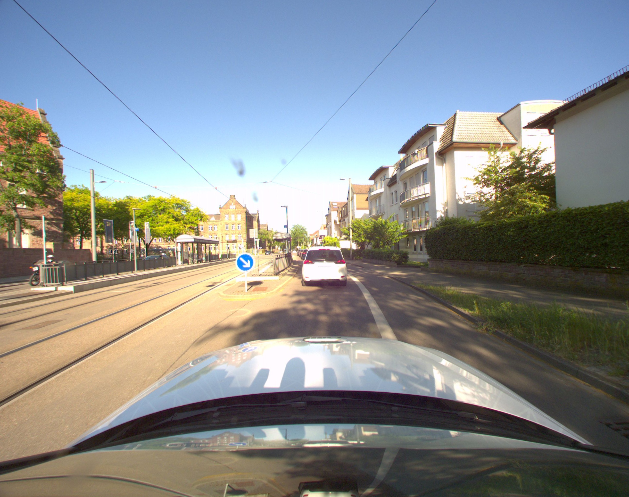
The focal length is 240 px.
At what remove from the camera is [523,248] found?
762cm

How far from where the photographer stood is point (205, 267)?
980 inches

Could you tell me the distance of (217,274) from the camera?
639 inches

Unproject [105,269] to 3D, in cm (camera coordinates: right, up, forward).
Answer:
(-1300, -134, 1435)

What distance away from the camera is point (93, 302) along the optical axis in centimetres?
777

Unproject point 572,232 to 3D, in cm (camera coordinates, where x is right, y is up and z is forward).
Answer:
(663, 39, 616)

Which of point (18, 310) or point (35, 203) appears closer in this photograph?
point (18, 310)

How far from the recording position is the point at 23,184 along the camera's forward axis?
21.5 m

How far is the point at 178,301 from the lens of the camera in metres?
7.58

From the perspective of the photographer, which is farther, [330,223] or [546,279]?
[330,223]

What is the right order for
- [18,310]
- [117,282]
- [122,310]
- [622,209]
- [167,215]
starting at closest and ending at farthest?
[622,209] → [122,310] → [18,310] → [117,282] → [167,215]

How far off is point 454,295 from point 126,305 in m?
9.61

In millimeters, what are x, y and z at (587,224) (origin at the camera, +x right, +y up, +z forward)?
(6694, 560, 5874)

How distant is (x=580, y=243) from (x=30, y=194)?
45.1 metres

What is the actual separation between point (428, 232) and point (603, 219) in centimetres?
716

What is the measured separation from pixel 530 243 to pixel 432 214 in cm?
1265

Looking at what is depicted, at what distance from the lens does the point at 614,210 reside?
541cm

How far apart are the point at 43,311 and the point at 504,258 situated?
14667mm

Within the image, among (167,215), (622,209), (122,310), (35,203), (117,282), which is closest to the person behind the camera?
(622,209)

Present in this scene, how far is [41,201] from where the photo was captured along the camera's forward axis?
76.2 ft

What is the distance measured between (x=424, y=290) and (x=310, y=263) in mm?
4060

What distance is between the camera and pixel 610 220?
17.9 ft

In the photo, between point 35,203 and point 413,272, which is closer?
point 413,272
